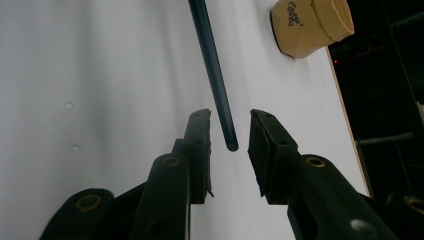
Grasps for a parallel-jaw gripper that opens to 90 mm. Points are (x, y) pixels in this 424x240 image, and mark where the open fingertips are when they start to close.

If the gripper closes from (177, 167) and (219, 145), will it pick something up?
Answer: Yes

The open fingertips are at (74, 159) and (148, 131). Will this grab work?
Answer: No

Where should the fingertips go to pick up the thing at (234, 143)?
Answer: [[178, 154], [213, 140]]

